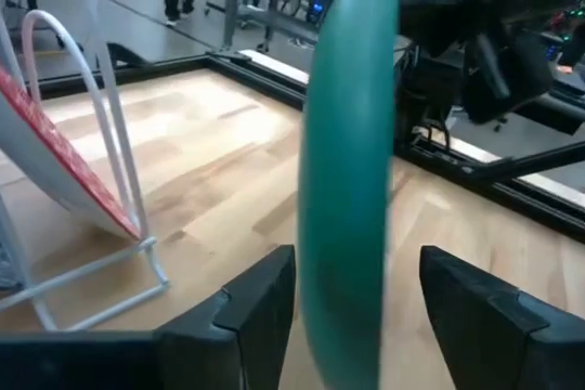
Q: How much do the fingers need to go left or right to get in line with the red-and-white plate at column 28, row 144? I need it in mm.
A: 142 mm to the left
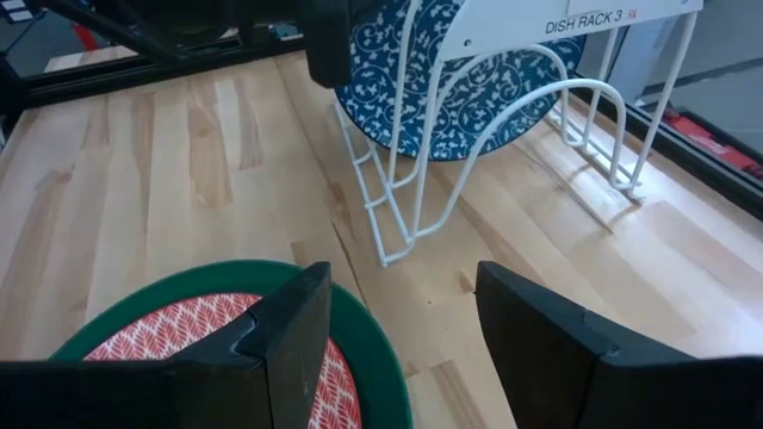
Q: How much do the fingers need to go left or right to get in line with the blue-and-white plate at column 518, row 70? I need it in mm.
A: 115 mm to the right
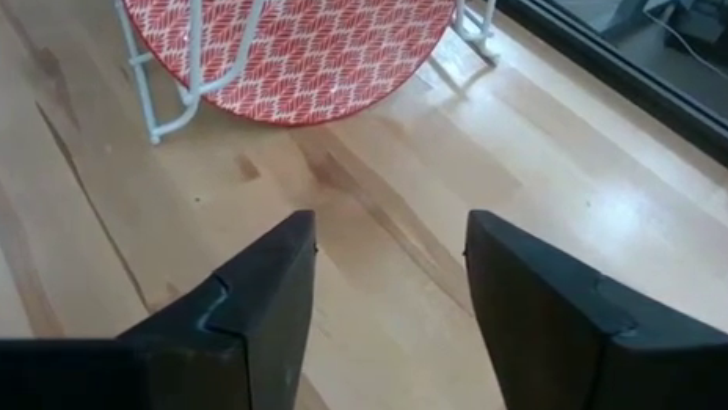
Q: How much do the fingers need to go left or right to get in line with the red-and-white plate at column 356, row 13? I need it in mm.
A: 14 mm to the left
